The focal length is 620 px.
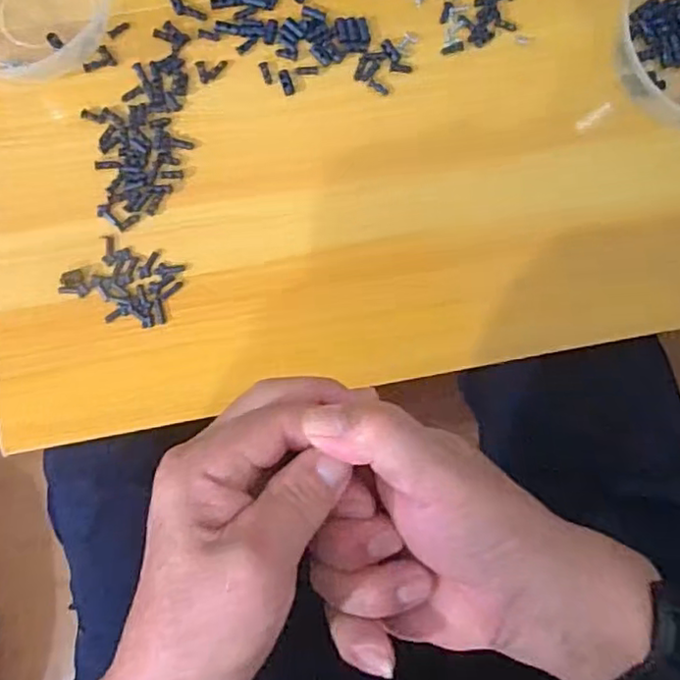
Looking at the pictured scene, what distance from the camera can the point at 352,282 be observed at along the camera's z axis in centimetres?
42.8

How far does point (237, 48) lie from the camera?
0.416m

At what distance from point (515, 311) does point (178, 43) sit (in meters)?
0.306

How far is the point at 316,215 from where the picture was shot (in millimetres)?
423

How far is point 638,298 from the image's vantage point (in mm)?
422

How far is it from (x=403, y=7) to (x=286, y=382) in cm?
30.8

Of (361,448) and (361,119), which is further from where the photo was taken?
(361,119)

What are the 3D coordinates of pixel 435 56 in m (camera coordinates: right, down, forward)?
(0.070, -0.209, 0.425)

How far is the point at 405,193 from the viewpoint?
0.423 meters

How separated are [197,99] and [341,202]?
0.129 meters

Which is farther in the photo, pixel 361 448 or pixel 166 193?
pixel 166 193

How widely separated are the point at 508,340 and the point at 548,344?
0.026 meters

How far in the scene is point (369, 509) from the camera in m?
0.271

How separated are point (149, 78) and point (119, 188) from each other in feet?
0.277

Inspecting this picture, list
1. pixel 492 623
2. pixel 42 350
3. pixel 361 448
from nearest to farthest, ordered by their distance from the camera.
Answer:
pixel 361 448, pixel 492 623, pixel 42 350

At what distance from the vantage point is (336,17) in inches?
16.49

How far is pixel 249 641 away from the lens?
0.233 m

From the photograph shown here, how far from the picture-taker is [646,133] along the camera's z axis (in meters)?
0.428

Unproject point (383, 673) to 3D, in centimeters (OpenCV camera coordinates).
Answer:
(1.5, 12.1, 26.3)

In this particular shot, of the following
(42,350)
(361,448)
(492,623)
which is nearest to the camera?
(361,448)

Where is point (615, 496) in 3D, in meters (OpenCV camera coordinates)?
(0.180, 0.097, 0.443)

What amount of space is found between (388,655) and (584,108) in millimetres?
366

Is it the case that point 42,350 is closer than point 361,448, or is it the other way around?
point 361,448
